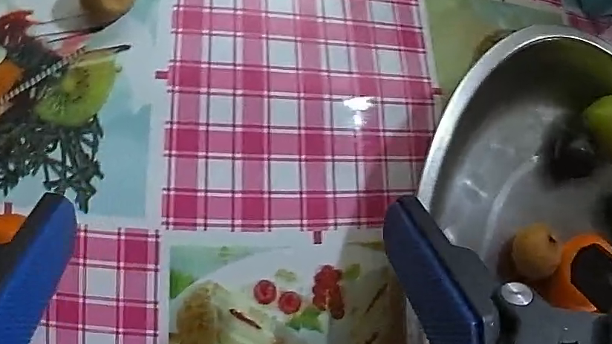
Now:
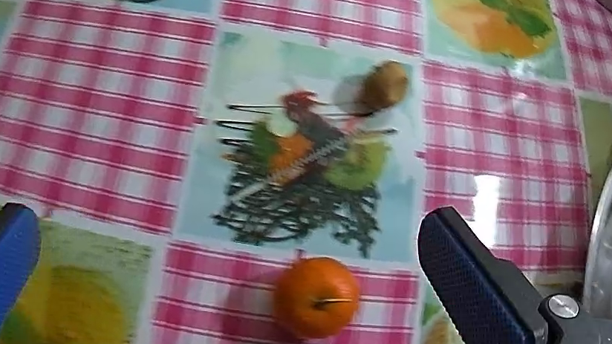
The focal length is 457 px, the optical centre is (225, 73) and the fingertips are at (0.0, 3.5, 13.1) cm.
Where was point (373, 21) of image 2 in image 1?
out of view
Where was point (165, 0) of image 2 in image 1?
out of view
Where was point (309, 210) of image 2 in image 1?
[17, 154]
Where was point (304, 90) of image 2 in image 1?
[19, 9]
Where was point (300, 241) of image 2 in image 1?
[8, 193]
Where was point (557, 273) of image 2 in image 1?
[381, 227]
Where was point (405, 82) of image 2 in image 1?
out of view
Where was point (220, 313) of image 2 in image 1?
out of view
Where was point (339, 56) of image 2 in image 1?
out of view
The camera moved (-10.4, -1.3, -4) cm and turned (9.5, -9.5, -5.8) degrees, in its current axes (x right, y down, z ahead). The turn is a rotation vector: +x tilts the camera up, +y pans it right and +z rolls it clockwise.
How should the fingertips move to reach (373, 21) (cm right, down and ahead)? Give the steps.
Same point in image 1: out of view, so can't triangulate
Estimated depth ≈ 27.5 cm
Right of the camera ≈ 9.2 cm
Down from the camera ≈ -3.3 cm
Offset = (right, down, depth) − fingertips = (9.2, -3.3, 27.5) − (0.0, 3.5, 13.1) = (9.2, -6.8, 14.4) cm
Between the fingers? no
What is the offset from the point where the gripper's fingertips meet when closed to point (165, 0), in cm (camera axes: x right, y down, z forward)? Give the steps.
Same point in image 1: out of view, so can't triangulate
Estimated depth ≈ 28.0 cm
Right of the camera = (x − centre x) × depth / focal length = (165 − 225) × 28.0 / 457 = -3.7 cm
Down from the camera = (y − centre y) × depth / focal length = (0 − 73) × 28.0 / 457 = -4.5 cm
Offset = (right, down, depth) − fingertips = (-3.7, -4.5, 28.0) − (0.0, 3.5, 13.1) = (-3.7, -8.0, 14.9) cm
Between the fingers? no
